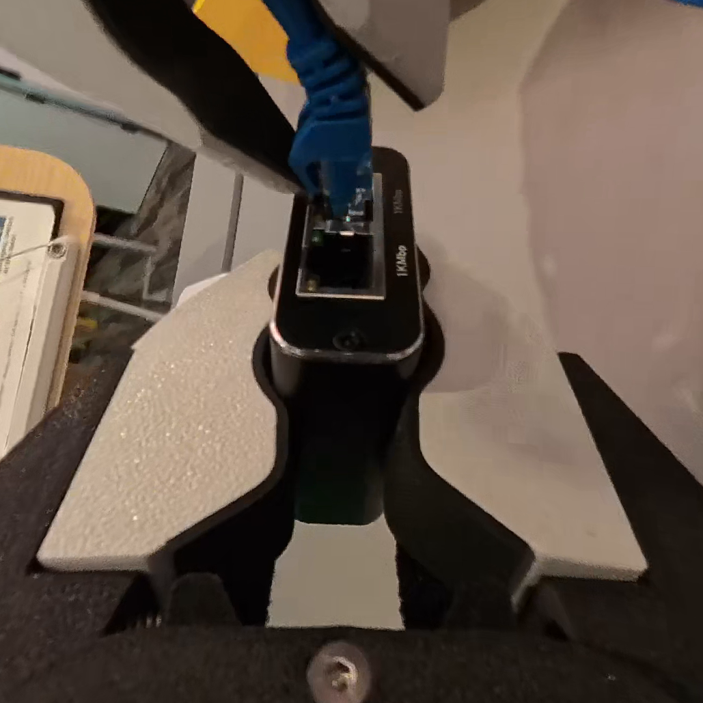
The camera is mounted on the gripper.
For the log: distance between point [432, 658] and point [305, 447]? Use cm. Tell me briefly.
Straight line: 4 cm.

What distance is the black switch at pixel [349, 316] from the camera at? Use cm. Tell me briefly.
Around 8 cm.

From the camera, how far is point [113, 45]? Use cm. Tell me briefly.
Roughly 7 cm from the viewpoint.

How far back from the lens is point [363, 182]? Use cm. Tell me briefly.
About 9 cm.

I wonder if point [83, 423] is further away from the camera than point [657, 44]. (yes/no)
no

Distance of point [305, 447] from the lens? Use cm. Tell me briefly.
Approximately 9 cm.

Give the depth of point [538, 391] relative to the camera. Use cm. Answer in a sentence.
Point [538, 391] sits about 9 cm away.

